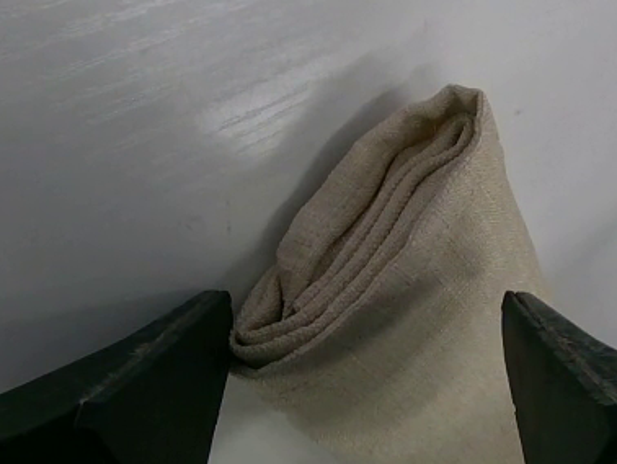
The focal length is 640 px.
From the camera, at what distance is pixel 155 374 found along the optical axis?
10.4 centimetres

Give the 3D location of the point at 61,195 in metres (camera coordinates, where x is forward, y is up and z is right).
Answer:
(0.123, 0.007, -0.045)

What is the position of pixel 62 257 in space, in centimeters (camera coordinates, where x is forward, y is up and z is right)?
(12.8, -0.5, -4.6)

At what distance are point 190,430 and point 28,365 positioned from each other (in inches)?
1.43

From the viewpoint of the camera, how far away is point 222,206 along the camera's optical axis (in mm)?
144

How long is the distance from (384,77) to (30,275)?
8.9 cm

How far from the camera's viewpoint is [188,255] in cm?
14.3

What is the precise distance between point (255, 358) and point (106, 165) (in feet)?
0.174

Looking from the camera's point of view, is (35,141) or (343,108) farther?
(343,108)

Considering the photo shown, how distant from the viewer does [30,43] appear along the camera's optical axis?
0.111 m

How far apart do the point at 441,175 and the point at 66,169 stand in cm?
7.8

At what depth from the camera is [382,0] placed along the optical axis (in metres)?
0.147

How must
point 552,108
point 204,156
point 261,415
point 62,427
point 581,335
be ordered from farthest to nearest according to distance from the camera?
1. point 552,108
2. point 261,415
3. point 204,156
4. point 581,335
5. point 62,427

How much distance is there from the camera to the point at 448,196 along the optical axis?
0.142 metres

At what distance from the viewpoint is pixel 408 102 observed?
0.164 m

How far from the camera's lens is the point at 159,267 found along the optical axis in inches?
5.53

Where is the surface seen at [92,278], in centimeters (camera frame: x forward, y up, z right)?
(13.3, -0.9, -4.2)

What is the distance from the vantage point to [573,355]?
0.095 m

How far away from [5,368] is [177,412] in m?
0.039

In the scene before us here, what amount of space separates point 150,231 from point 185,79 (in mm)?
32

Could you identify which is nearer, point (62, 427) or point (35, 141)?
point (62, 427)

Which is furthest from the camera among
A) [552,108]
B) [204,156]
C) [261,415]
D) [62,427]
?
[552,108]

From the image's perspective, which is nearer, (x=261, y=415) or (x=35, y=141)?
(x=35, y=141)
